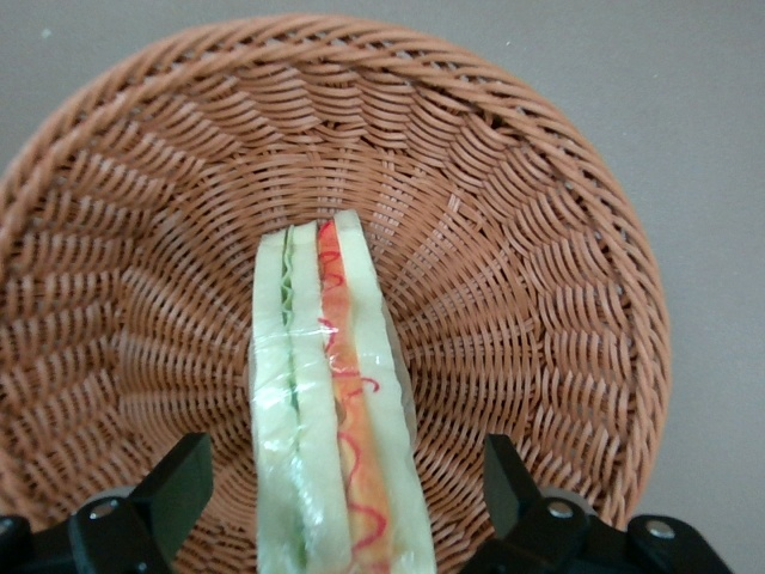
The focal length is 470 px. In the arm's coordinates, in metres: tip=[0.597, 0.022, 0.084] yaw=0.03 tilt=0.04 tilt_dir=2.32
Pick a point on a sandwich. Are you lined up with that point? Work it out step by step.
Sandwich: pixel (334, 417)
Where the gripper would land: (351, 441)
Gap right in the picture ≈ -0.005 m
Gap up in the picture ≈ 0.015 m
Picture right, in the arm's axes = (cos(yaw), sin(yaw)) = (cos(0.03), sin(0.03)) = (1.000, 0.030)
Picture up, in the arm's axes = (-sin(yaw), cos(yaw)) = (-0.030, 1.000)
Move = gap right × picture right + gap up × picture up = -0.005 × (1.000, 0.030) + 0.015 × (-0.030, 1.000) = (-0.005, 0.015) m
Goal = tip + move = (0.597, 0.022) + (-0.005, 0.015) = (0.592, 0.037) m
Distance to move = √((-0.005)² + 0.015²) = 0.016 m
Lined up (within 0.02 m)? 0.016 < 0.02, so yes
